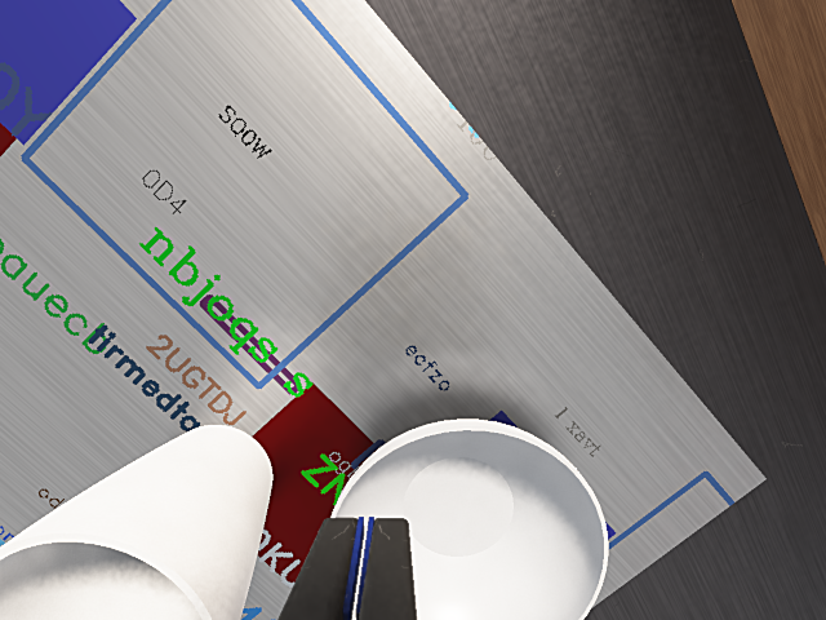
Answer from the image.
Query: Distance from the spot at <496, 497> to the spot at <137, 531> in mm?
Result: approximately 168 mm
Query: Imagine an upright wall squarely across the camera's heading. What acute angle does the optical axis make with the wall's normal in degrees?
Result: approximately 79°
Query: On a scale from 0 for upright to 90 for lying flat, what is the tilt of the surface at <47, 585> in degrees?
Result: approximately 7°
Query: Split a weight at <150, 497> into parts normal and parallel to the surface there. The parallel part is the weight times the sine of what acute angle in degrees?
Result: approximately 84°
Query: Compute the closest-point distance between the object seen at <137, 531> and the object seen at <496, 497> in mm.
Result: approximately 28 mm
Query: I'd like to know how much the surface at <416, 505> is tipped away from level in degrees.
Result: approximately 0°
